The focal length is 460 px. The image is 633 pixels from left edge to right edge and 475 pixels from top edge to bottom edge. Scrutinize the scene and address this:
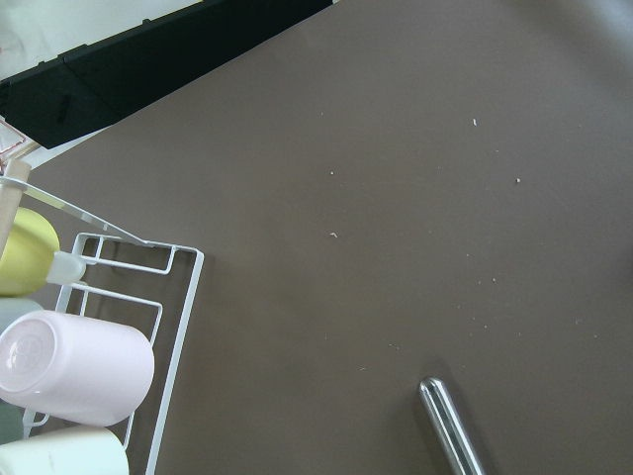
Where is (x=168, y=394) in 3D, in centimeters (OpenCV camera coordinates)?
(-13.4, 13.9, 41.5)

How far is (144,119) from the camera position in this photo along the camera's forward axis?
0.501 meters

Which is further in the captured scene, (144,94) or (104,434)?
(144,94)

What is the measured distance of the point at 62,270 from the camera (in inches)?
11.40

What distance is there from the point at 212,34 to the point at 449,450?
0.466 meters

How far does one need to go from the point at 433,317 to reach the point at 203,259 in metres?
0.223

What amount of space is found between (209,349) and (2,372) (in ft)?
0.579

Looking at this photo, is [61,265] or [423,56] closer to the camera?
[61,265]

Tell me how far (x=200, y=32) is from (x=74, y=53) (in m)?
0.131

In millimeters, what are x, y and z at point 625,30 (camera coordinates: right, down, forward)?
(305, -207, 451)

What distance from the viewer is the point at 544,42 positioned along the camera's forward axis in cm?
45.9

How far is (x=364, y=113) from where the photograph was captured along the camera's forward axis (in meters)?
0.466

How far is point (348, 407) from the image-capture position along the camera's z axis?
0.394 meters

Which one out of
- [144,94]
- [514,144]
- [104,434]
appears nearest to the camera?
[104,434]

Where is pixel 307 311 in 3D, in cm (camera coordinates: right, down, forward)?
(-0.9, 6.5, 42.1)

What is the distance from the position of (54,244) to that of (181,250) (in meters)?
0.112

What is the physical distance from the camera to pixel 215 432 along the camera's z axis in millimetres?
404

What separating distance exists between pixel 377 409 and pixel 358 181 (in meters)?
0.208

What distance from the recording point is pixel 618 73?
0.440 metres

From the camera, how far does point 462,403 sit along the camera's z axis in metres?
0.382

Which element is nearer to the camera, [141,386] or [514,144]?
[141,386]

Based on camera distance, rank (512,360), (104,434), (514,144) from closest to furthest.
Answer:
(104,434), (512,360), (514,144)

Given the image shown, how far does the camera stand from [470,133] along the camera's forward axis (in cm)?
44.4
